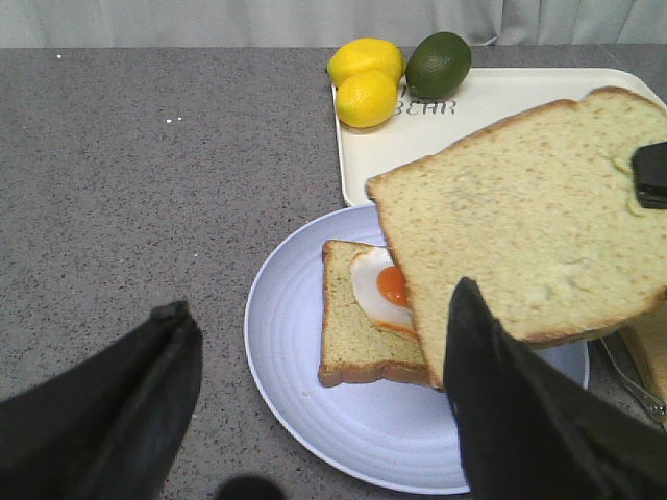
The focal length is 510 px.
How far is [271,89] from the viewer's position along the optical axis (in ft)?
2.03

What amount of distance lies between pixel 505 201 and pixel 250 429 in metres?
0.21

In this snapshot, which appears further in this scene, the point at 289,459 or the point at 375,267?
the point at 375,267

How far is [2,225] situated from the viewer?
440 mm

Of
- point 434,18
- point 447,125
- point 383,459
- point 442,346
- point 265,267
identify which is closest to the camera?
point 442,346

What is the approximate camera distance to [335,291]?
36.6 centimetres

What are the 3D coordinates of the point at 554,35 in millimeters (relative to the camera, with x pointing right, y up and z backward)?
(309, 268, -723)

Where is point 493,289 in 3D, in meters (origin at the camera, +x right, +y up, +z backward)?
(0.068, -0.027, -0.220)

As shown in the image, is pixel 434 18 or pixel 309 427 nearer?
pixel 309 427

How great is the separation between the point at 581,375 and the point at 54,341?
0.35 metres

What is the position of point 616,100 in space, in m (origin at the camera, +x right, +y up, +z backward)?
(0.135, 0.060, -0.246)

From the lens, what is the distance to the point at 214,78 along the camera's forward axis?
632mm

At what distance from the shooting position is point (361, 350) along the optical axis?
33.2 centimetres

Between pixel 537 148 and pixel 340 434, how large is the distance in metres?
0.20

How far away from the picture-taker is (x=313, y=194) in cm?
48.0

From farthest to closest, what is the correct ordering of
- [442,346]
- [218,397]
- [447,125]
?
[447,125], [218,397], [442,346]

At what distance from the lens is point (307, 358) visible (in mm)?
346

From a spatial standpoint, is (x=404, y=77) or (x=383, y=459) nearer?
(x=383, y=459)

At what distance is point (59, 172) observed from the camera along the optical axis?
0.49 meters

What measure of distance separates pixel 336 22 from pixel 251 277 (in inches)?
16.77

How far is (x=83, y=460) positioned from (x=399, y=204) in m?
0.20

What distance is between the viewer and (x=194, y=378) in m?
0.11

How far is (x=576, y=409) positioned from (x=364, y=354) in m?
0.27
